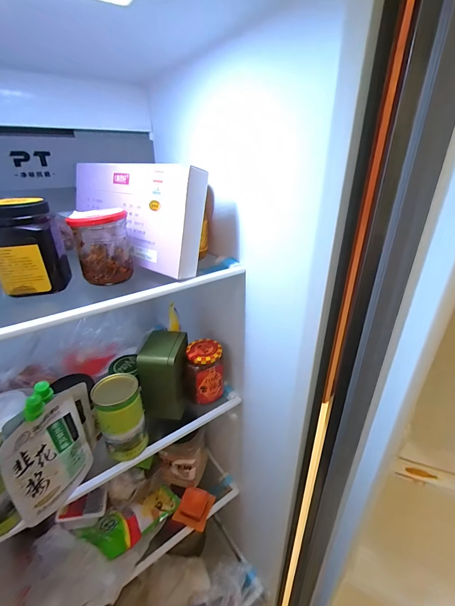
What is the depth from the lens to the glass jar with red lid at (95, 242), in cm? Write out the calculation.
Opposite edges: (99, 210), (99, 286)
Real size across the view ≈ 9.9 cm
Size in pixels = 286 - 210 = 76 px
Focal length ≈ 280 px
Depth = focal length · real size / size in pixels = 280 · 9.9 / 76 = 36.5 cm
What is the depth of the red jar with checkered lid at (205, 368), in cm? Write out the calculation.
Opposite edges: (203, 338), (205, 405)
Real size across the view ≈ 12.4 cm
Size in pixels = √((205 - 203)² + (405 - 338)²) = 67 px
Depth = focal length · real size / size in pixels = 280 · 12.4 / 67 = 51.8 cm
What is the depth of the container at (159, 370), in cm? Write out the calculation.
Opposite edges: (163, 330), (161, 420)
Real size across the view ≈ 16.2 cm
Size in pixels = √((163 - 161)² + (420 - 330)²) = 90 px
Depth = focal length · real size / size in pixels = 280 · 16.2 / 90 = 50.4 cm
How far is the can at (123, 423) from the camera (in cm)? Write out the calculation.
Opposite edges: (110, 374), (131, 460)
Real size across the view ≈ 13.7 cm
Size in pixels = √((131 - 110)² + (460 - 374)²) = 89 px
Depth = focal length · real size / size in pixels = 280 · 13.7 / 89 = 43.1 cm
